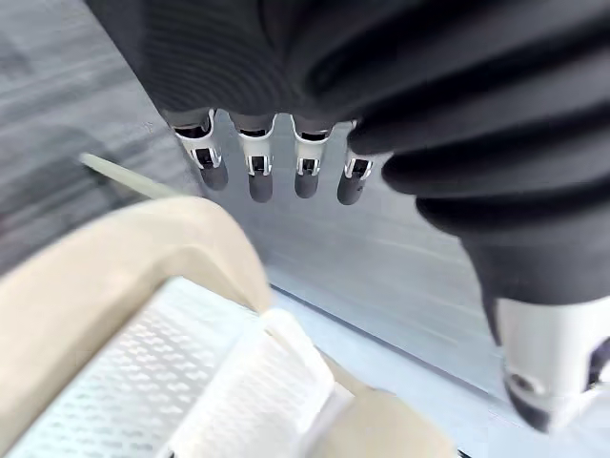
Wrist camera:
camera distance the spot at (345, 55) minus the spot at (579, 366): -5.2 centimeters.
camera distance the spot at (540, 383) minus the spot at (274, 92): 4.8 centimeters.
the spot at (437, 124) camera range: 7.4 centimeters.
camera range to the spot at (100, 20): 8.0 centimeters.
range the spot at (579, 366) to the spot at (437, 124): 12.8 centimeters.
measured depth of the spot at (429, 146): 8.5 centimeters.
